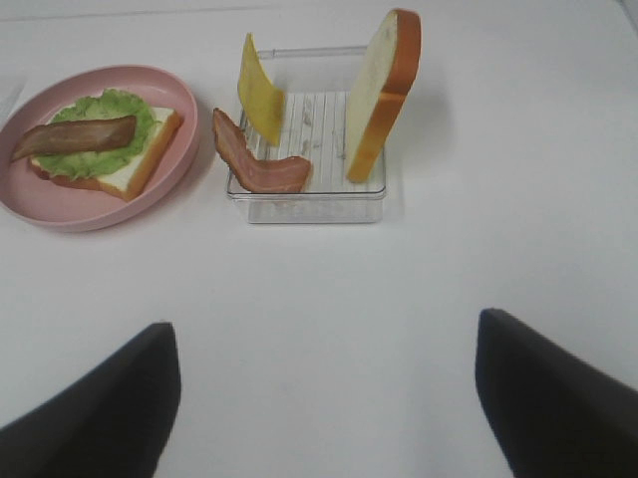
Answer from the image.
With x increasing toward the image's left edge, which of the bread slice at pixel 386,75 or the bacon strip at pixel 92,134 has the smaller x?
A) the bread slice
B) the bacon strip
A
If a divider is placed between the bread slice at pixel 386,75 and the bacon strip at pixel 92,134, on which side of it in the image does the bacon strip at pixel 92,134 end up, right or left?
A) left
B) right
A
